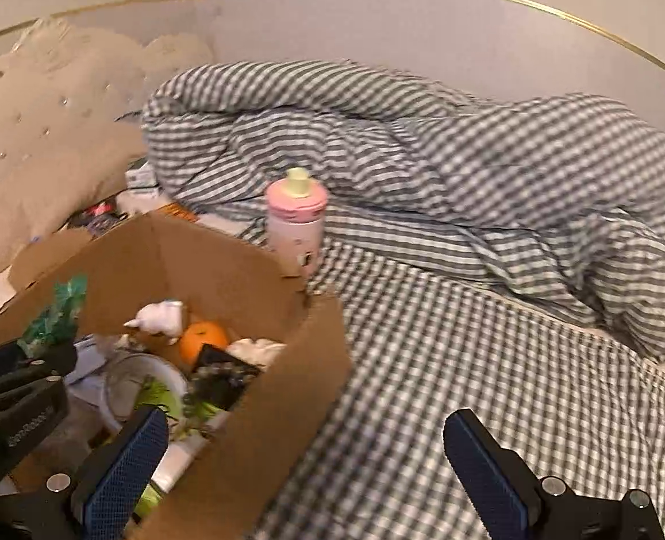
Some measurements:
How far into the scene is the green packet at [58, 315], counting from the camera in mm? Leave out the unit.
Answer:
161
Please report the distance between the lens and the spot at [218, 269]. [mm] Leave out the unit.
Answer:
365
Estimate the camera's range to the pink bottle at [296, 223]. [mm] Leave out the unit.
Answer:
463
Work out how far the bunched grey checked duvet at [480, 165] is from the camera's viewpoint. [mm] Leave out the unit.
Answer:
437
I want to know how far the spot at [512, 88] is from the camera. [mm] Leave out the unit.
Answer:
1028
